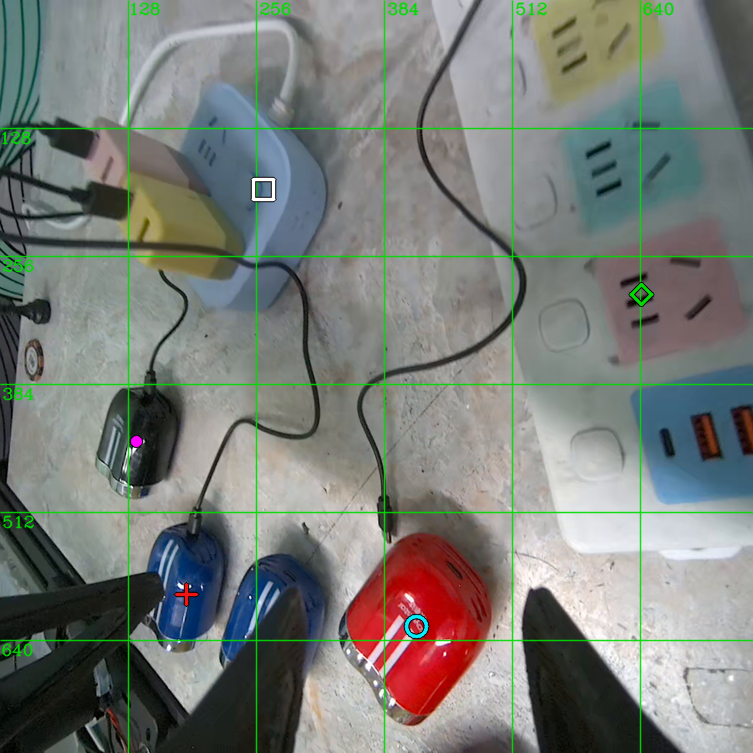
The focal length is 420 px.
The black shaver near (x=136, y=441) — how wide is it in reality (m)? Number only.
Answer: 0.050
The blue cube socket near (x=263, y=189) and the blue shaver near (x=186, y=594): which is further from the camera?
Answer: blue shaver
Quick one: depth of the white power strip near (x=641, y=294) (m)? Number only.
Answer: 0.132
